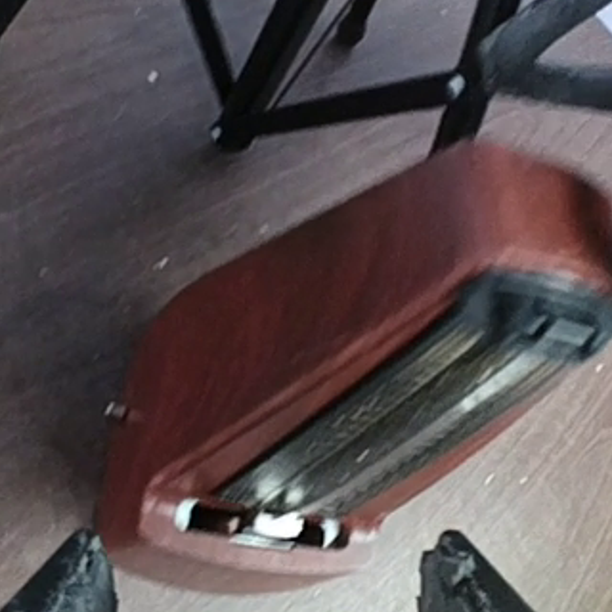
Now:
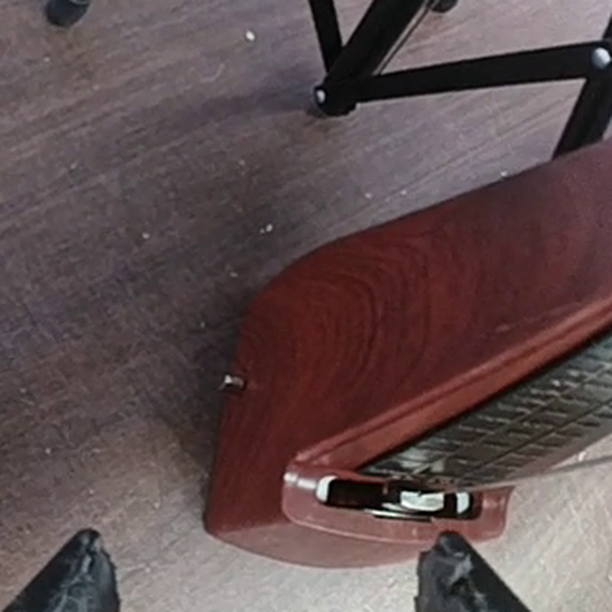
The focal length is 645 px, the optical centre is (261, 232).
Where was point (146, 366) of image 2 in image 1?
[40, 396]
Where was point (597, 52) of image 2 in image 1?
[454, 79]
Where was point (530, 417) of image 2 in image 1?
[354, 444]
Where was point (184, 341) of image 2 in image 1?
[78, 372]
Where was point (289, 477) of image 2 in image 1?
[147, 501]
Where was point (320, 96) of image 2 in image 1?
[215, 133]
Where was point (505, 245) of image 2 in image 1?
[308, 278]
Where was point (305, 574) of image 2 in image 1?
[197, 596]
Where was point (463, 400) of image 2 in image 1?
[280, 426]
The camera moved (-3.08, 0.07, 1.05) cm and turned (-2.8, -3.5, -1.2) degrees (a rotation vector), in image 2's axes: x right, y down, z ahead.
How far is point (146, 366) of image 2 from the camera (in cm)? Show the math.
Match in image 1: (40, 396)
Lens distortion: too large to triangulate
Estimated depth ≈ 24.2 cm
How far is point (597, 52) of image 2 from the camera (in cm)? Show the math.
Match in image 1: (454, 79)
Lens distortion: too large to triangulate
Estimated depth ≈ 17.1 cm
